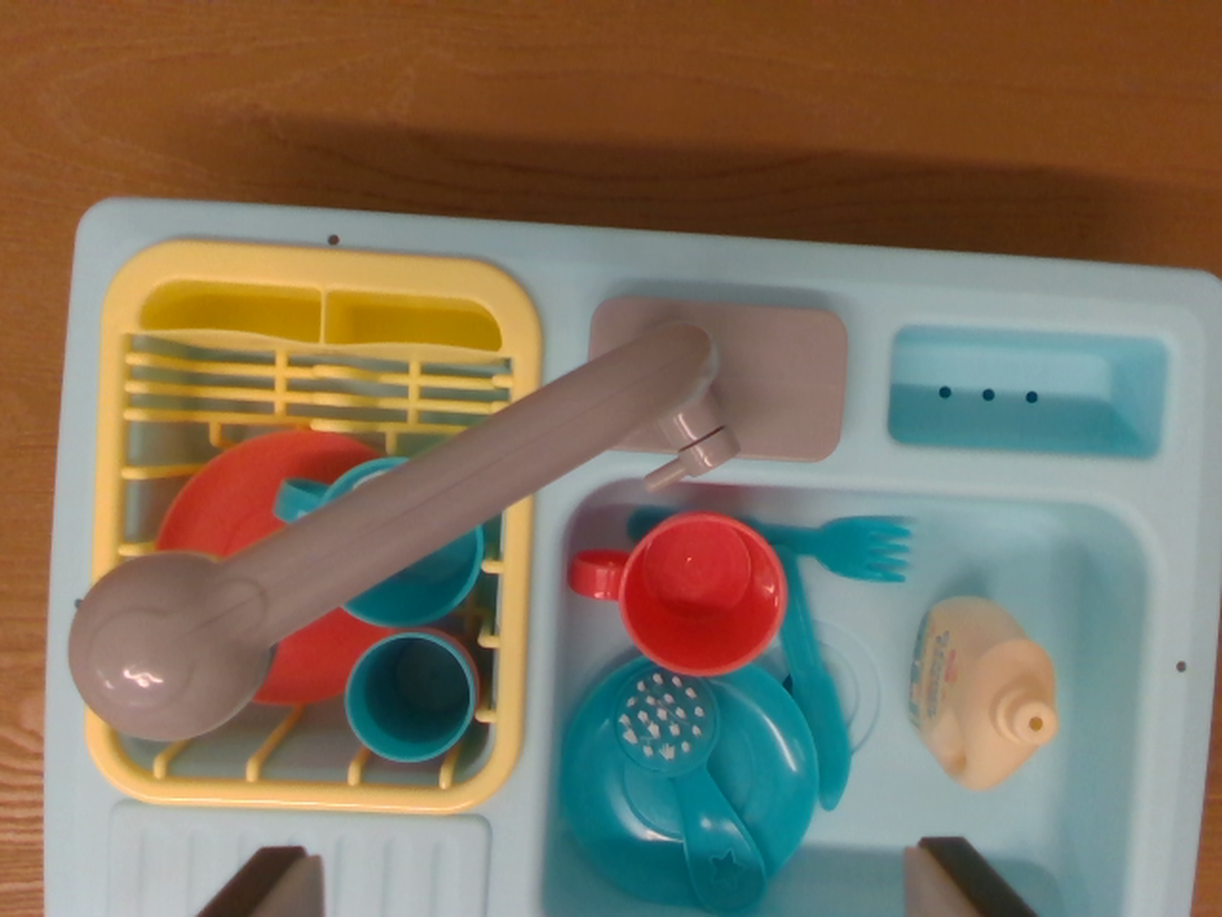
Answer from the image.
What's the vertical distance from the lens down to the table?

491 millimetres

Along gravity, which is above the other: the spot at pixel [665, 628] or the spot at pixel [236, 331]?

the spot at pixel [236, 331]

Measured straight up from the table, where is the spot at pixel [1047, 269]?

106 millimetres

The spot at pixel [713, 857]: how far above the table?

47 millimetres

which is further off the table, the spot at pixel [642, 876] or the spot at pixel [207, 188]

the spot at pixel [642, 876]

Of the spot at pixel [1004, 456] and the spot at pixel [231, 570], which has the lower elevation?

the spot at pixel [1004, 456]

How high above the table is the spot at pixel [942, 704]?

86 millimetres

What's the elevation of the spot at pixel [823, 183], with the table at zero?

0 millimetres

